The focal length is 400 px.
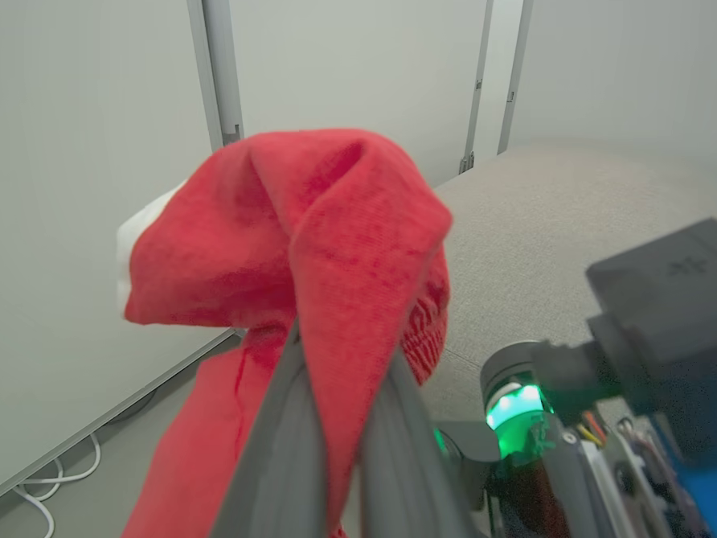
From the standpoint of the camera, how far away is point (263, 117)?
29.52 inches

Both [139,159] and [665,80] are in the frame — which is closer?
[139,159]

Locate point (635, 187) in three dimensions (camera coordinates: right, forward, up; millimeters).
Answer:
(572, 802, 168)

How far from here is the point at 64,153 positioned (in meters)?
0.50

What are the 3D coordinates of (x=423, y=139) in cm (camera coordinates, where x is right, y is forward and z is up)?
(21.0, 125.5, 41.9)

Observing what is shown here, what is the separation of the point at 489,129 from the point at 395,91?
626mm

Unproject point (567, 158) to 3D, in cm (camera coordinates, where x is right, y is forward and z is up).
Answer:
(52.3, 97.1, 27.7)

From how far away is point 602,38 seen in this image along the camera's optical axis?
1137 mm

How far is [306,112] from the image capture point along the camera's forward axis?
2.726ft

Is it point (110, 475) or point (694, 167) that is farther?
point (694, 167)

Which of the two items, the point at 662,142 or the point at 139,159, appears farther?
the point at 662,142

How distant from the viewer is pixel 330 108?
0.88 meters

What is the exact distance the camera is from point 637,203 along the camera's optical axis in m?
0.73

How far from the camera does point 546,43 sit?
1249 mm

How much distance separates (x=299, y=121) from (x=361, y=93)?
0.22 m

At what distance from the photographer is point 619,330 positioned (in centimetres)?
8.6

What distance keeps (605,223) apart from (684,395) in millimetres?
667

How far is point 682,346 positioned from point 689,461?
2.6 cm

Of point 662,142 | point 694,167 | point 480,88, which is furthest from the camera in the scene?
point 480,88

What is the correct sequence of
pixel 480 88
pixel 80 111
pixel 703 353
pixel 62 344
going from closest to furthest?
pixel 703 353
pixel 80 111
pixel 62 344
pixel 480 88

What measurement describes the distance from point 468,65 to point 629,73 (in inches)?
18.99

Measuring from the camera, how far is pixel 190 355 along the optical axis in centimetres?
79.7

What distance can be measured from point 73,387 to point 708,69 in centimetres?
162.0
